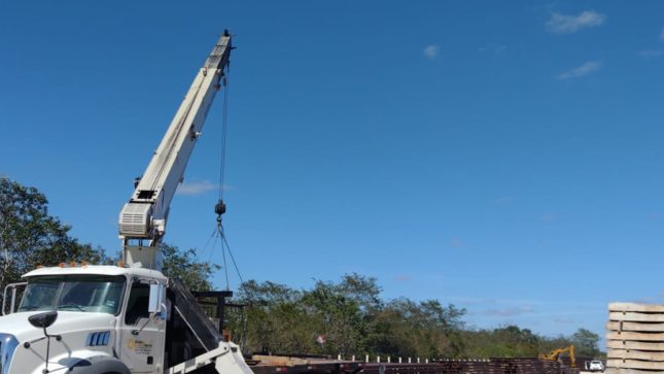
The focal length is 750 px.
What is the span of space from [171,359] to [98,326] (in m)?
2.07

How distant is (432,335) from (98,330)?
56.3 metres

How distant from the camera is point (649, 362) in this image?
654 inches

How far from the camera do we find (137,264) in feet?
42.6

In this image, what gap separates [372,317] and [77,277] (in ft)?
153

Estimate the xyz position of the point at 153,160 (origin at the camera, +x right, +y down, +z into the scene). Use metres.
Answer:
(-3.45, -0.52, 14.47)

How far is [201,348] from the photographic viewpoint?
12725mm

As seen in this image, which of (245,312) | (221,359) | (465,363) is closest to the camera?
(221,359)

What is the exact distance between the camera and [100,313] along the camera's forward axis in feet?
35.9

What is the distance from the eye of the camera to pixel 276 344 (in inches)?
1457

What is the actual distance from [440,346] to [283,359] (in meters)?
49.0

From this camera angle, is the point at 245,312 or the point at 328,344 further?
the point at 328,344

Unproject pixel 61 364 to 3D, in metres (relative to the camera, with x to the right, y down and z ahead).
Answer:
(-3.59, 2.35, 9.89)

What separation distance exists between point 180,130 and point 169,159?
80cm

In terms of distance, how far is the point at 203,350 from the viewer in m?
12.7

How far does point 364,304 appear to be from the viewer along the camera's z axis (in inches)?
2299

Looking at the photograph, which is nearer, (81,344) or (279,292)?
(81,344)

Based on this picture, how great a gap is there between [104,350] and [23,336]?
4.22 ft

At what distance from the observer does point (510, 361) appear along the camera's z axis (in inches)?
1913

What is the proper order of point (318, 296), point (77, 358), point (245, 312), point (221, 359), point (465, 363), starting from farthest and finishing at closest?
1. point (318, 296)
2. point (465, 363)
3. point (245, 312)
4. point (221, 359)
5. point (77, 358)

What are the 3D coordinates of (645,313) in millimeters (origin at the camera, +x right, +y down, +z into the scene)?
(7024, 2835, 16817)

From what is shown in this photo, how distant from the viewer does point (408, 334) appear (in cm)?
5788

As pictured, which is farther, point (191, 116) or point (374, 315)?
point (374, 315)
